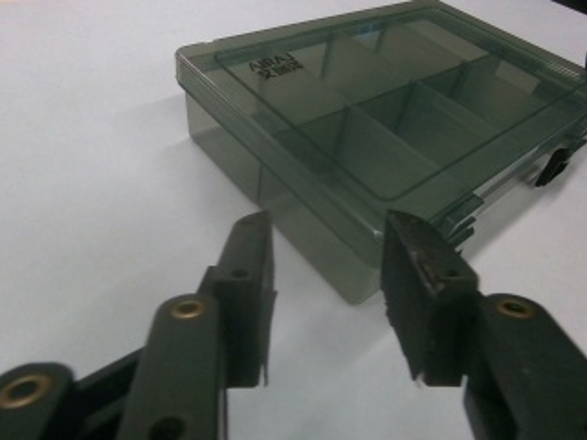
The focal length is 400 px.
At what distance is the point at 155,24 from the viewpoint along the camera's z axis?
0.29 metres

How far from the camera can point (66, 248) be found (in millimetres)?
156

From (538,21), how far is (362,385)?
46.4cm

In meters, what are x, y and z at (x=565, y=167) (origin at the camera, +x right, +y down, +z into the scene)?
(0.168, -0.032, 0.245)

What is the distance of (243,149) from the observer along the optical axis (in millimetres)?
169

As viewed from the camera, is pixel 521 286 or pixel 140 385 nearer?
pixel 140 385

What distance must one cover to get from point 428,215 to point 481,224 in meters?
0.08

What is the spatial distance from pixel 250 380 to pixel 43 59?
254 mm

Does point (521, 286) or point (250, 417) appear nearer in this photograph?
point (250, 417)

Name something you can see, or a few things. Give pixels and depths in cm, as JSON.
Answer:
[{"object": "box", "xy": [397, 118], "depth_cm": 20.6}]

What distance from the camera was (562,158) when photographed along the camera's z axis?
20.9 cm

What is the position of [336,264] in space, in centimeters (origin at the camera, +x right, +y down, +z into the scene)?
(1.6, 1.7, 15.1)

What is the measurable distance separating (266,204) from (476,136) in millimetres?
101

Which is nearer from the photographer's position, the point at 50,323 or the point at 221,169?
the point at 50,323

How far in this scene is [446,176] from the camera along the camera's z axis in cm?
15.0

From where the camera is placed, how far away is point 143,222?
17.0 centimetres

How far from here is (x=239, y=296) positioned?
0.237ft

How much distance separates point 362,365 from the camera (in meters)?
0.14
